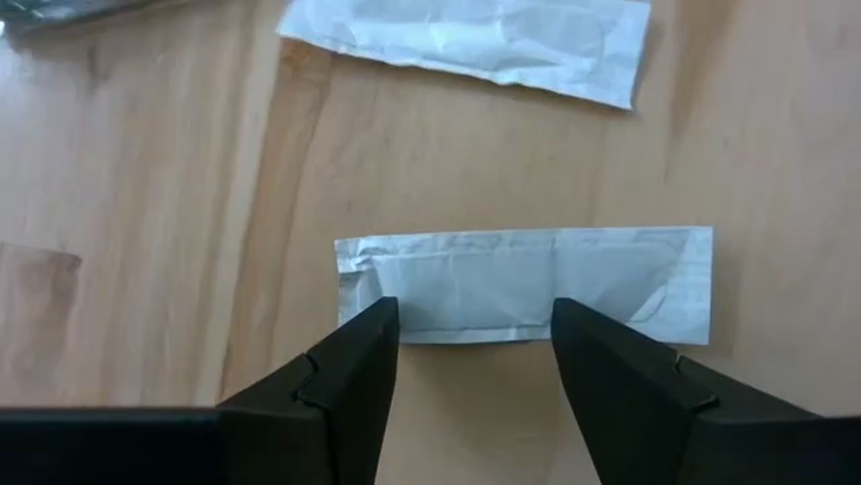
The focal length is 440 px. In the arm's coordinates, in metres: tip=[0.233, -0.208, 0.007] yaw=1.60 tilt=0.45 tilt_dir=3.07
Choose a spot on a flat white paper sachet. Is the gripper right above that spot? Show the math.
Flat white paper sachet: at (532, 282)
Where the gripper would land: (473, 322)
Error right in the picture ≈ 0.014 m
Error up in the picture ≈ 0.011 m
Picture right, in the arm's axes = (cos(yaw), sin(yaw)) = (cos(1.60), sin(1.60)) = (-0.029, 1.000)
Picture up, in the arm's axes = (-sin(yaw), cos(yaw)) = (-1.000, -0.029)
Move = error right · picture right + error up · picture up = 0.014 · (-0.029, 1.000) + 0.011 · (-1.000, -0.029) = (-0.011, 0.014) m
New position = tip + move = (0.233, -0.208) + (-0.011, 0.014) = (0.222, -0.194) m
Length of the move = √((-0.011)² + 0.014²) = 0.018 m
Lined up (within 0.02 m)? 0.018 < 0.02, so yes
